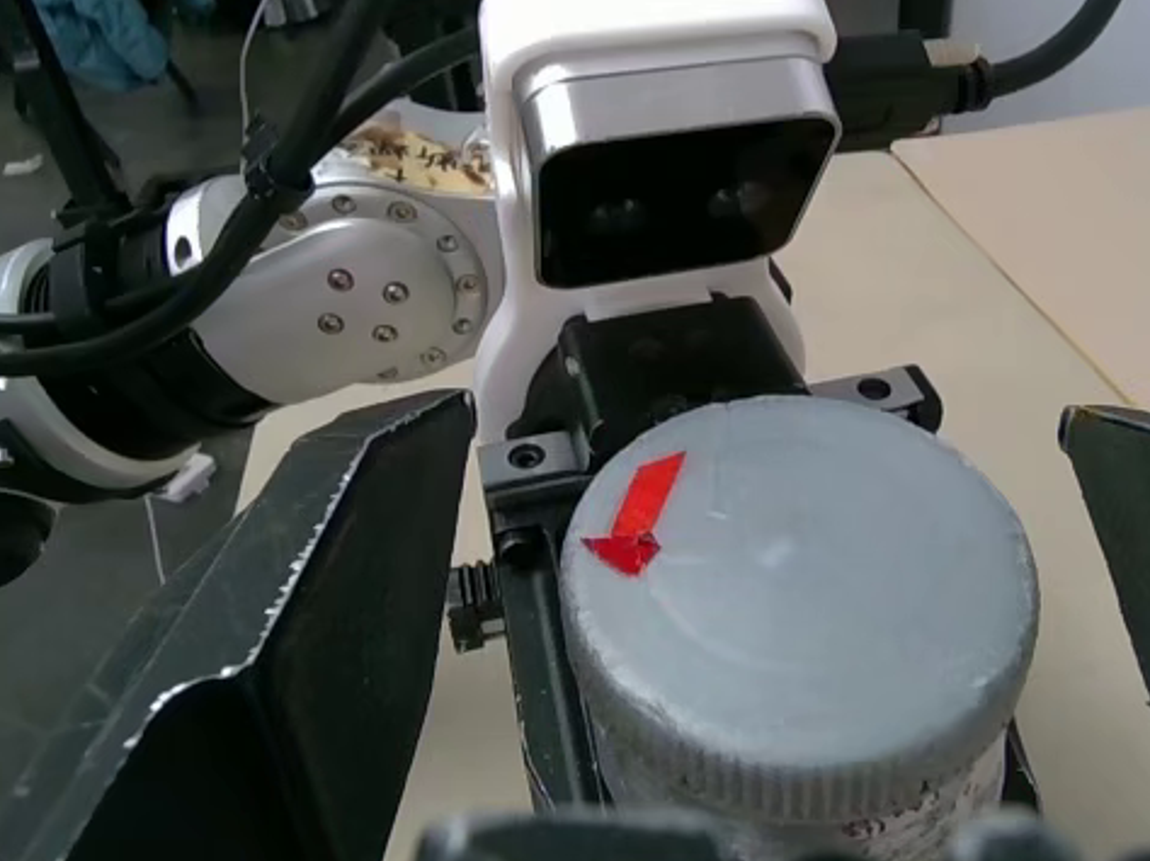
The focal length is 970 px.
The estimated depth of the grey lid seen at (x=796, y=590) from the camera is 8.6 centimeters.
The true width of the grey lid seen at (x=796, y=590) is 4.2 centimeters.
